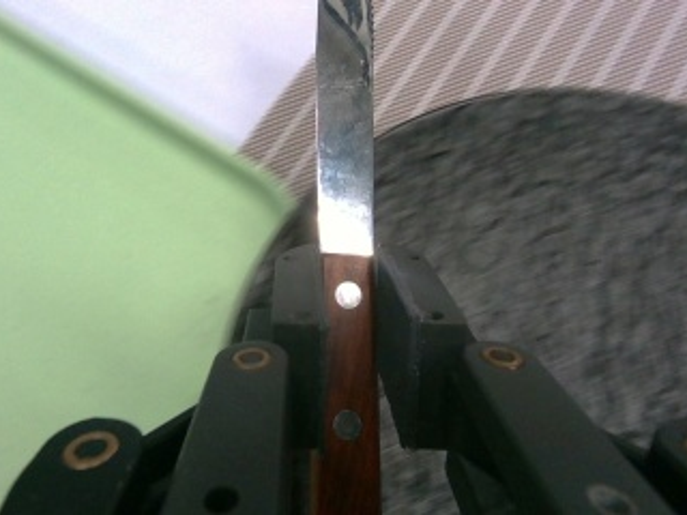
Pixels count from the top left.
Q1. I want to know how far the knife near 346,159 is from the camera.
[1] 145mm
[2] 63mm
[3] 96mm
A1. [3]

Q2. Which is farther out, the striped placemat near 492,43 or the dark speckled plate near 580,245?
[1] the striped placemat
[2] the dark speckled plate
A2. [1]

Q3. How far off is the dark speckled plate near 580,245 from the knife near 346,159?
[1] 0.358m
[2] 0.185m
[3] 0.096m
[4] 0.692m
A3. [3]

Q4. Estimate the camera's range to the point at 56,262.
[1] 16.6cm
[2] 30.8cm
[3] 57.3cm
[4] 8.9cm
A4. [1]

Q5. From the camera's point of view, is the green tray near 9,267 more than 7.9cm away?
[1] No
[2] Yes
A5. [2]

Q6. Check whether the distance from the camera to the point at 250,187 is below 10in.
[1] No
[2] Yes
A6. [2]

